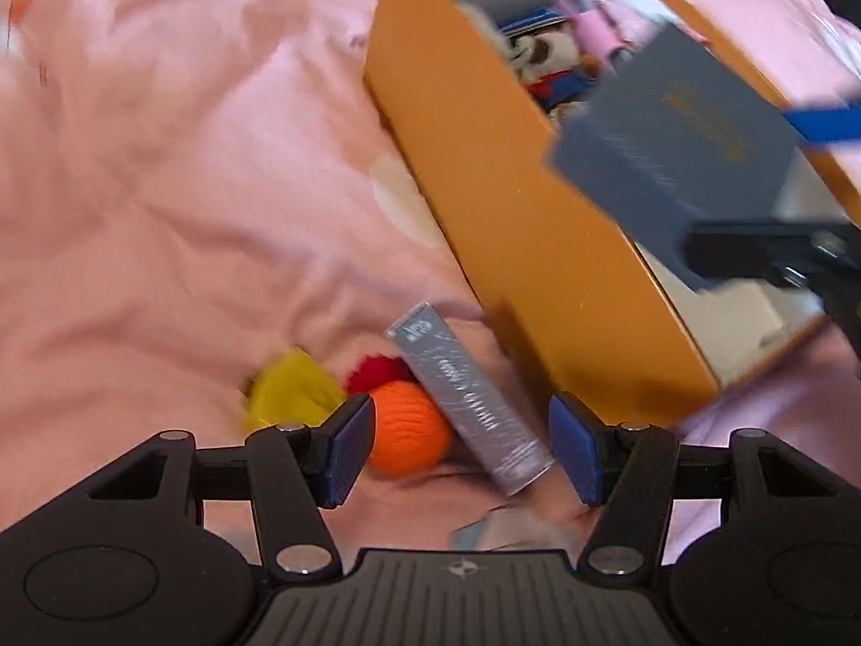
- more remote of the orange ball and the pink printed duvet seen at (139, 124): pink printed duvet
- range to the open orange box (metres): 0.23
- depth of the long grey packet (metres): 0.21
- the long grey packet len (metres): 0.09
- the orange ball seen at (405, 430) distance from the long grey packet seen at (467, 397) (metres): 0.03
